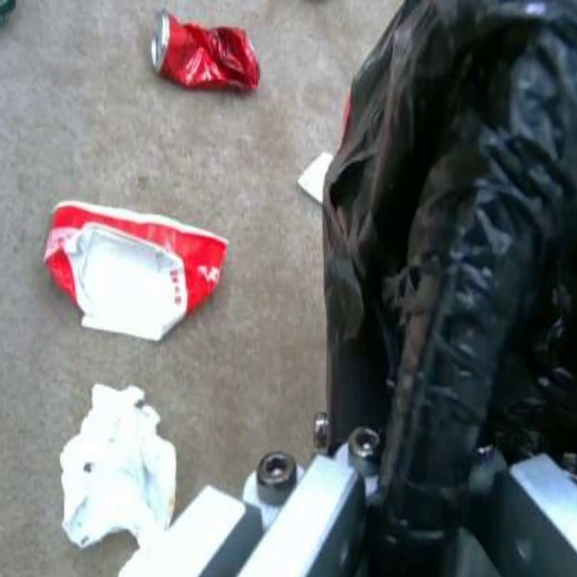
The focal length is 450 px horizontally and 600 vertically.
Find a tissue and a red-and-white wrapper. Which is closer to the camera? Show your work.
Tissue: at (116, 466), depth ≈ 37.0 cm
Red-and-white wrapper: at (131, 273), depth ≈ 41.4 cm
Compare the depths: 37.0 < 41.4
Closer to the camera: tissue
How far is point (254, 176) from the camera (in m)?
0.550
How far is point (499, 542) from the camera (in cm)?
9.4
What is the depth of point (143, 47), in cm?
56.3
